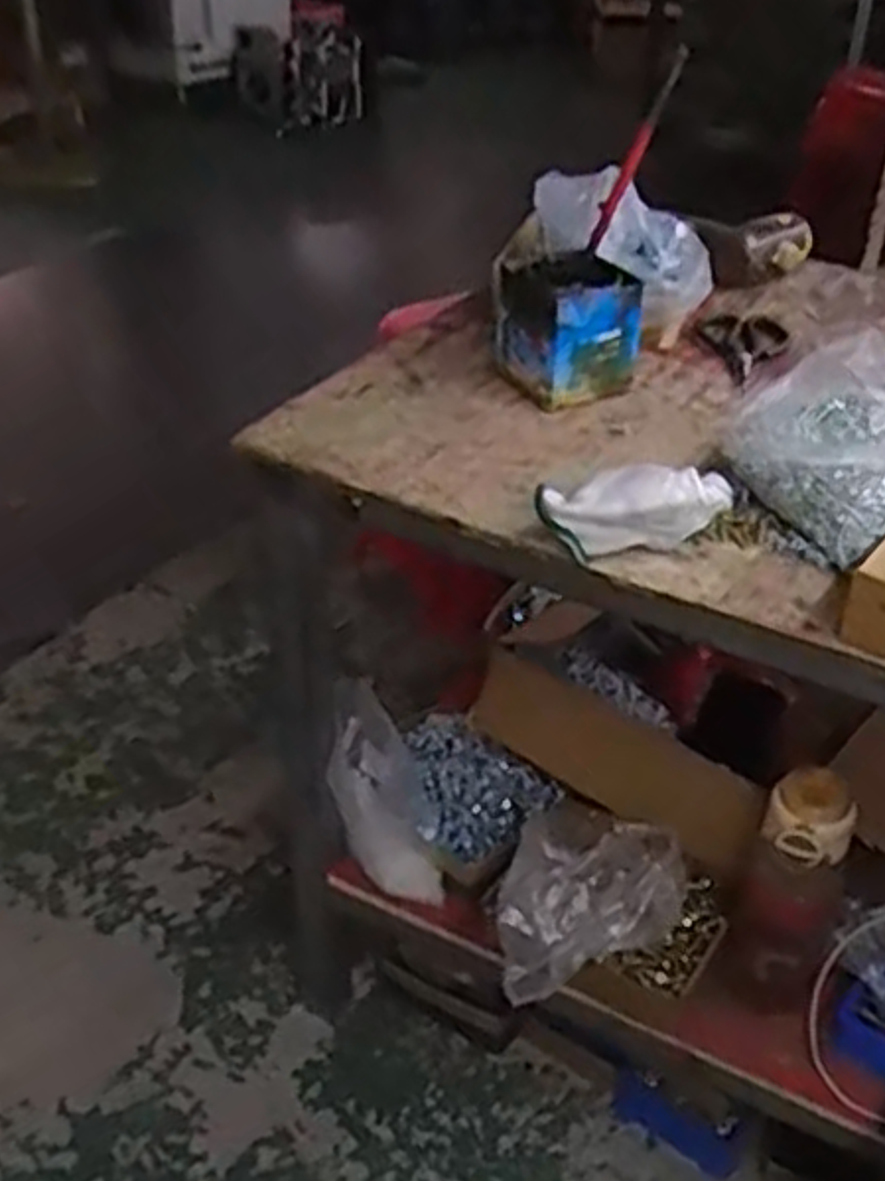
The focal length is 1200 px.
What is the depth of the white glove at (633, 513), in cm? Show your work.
Edges: (541, 521), (733, 492)
Real size ≈ 13.8 cm
Size in pixels = √((733 − 541)² + (521 − 492)²) = 194 px
Distance = focal length × real size / size in pixels = 1200 × 13.8 / 194 = 85.4 cm
